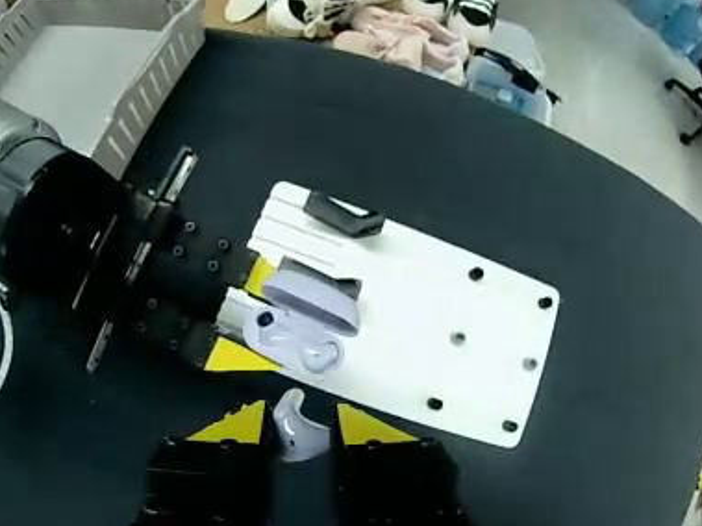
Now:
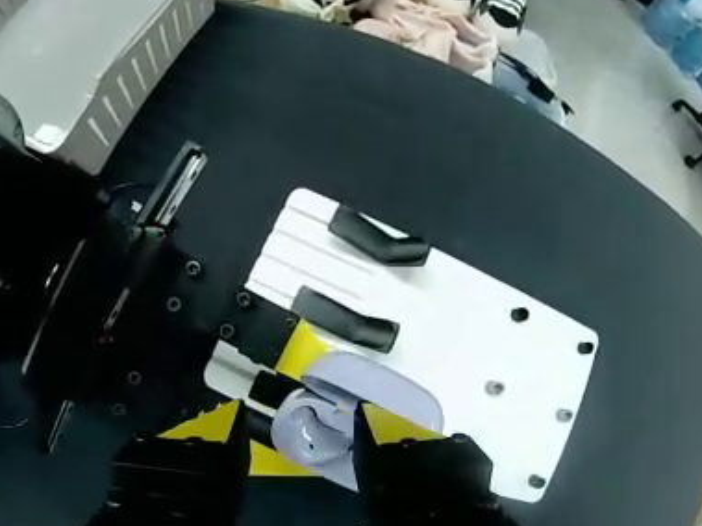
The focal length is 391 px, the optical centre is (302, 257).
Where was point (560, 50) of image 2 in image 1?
[548, 41]
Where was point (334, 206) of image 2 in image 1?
[307, 193]
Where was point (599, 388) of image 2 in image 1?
[564, 339]
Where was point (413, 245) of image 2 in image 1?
[371, 218]
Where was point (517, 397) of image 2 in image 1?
[480, 346]
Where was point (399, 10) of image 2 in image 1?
[374, 20]
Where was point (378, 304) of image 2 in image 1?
[347, 268]
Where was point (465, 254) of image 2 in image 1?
[424, 225]
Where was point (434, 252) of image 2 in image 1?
[390, 223]
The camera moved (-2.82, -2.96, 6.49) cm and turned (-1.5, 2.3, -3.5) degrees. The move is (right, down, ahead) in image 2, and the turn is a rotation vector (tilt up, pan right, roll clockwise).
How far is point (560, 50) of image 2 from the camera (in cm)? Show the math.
Same point in image 1: (548, 41)
Lens distortion: too large to triangulate
Estimated depth ~ 133.8 cm
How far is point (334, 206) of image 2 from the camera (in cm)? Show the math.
Same point in image 1: (307, 193)
Lens distortion: small
Without the rotation = (307, 193) rotated by (1.5, -2.3, 3.5) degrees = (296, 182)
Parallax in x = 296 - 334 = -38 px
Pixels from centre = 296 - 302 = -6 px
Depth = (focal length * move right - pixels from centre * move ahead) / parallax = (391 * (-2.82) - (-6) * 6.49) / (-38) = (-1102.62 - (-38.94)) / (-38) = -1063.68 / (-38) = 28.0 cm
